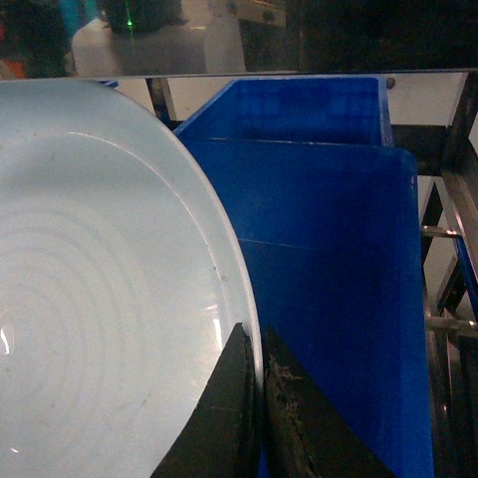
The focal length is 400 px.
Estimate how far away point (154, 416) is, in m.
0.113
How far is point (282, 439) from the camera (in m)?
0.073
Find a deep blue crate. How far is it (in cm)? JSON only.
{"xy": [343, 110], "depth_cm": 87.9}
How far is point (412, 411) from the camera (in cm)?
22.5
